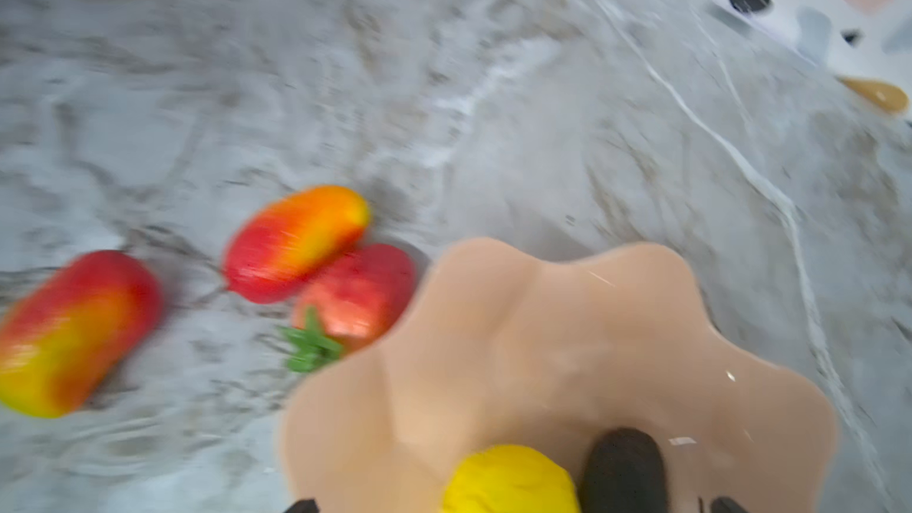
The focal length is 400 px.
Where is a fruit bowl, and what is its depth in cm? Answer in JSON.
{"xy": [529, 352], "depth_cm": 22.1}
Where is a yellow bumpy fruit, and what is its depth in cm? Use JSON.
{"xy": [509, 509], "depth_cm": 16.4}
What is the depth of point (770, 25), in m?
0.346
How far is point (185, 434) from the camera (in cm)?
21.7
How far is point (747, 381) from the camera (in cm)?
19.7
